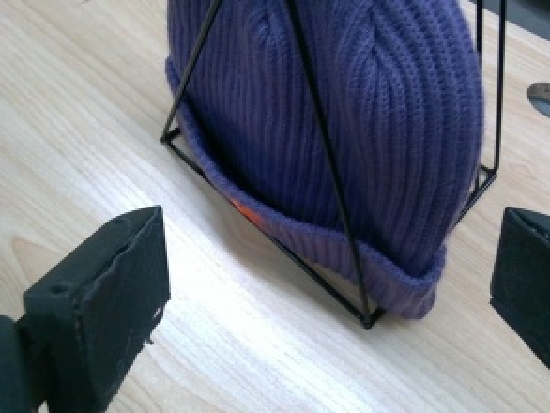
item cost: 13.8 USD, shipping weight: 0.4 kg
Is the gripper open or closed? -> Open
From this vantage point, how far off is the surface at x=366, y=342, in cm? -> 23.0
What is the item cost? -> The item cost is 13.8 USD.
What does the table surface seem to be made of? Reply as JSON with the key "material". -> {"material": "light wood or wood-effect laminate"}
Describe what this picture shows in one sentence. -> A purple ribbed knit beanie sits in a black wire frame on a pale wood-grain surface, with dark gripper fingers at either side of the view.
